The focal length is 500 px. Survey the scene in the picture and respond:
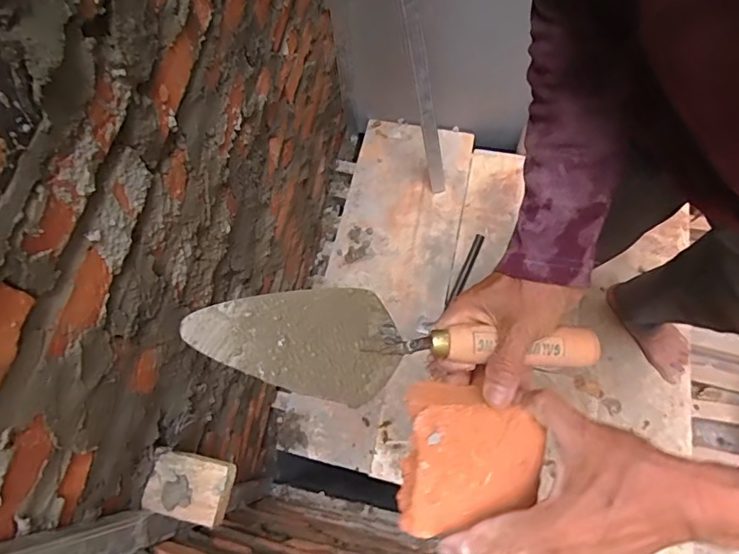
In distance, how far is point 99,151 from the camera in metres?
0.362

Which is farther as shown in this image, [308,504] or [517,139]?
[517,139]

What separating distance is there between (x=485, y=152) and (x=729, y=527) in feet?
3.703

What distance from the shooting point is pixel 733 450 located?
1.121 meters

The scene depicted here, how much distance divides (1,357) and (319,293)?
0.219 metres

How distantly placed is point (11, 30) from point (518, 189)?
3.865 feet

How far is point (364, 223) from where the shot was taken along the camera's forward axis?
127.2 cm

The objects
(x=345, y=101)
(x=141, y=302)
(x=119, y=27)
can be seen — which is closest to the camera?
(x=119, y=27)

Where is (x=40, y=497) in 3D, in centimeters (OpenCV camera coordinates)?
(-24.1, 16.0, 37.5)

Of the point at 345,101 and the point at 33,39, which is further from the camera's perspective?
the point at 345,101

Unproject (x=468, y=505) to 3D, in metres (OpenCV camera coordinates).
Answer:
(0.071, 0.164, 0.382)

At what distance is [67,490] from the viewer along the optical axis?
1.339 feet

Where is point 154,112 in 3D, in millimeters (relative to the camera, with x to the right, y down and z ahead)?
(-191, -147, 428)

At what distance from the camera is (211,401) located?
71.9 centimetres

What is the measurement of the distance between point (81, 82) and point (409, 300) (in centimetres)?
95.4

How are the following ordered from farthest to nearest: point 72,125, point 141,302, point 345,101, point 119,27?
point 345,101 > point 141,302 > point 119,27 > point 72,125

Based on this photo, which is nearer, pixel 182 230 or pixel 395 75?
pixel 182 230

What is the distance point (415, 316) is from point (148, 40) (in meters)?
0.907

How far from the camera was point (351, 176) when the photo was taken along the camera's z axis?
1.319m

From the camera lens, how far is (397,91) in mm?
1362

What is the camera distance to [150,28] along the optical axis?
1.312ft

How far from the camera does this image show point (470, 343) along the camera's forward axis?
0.387 m

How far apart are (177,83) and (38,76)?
19.1 cm
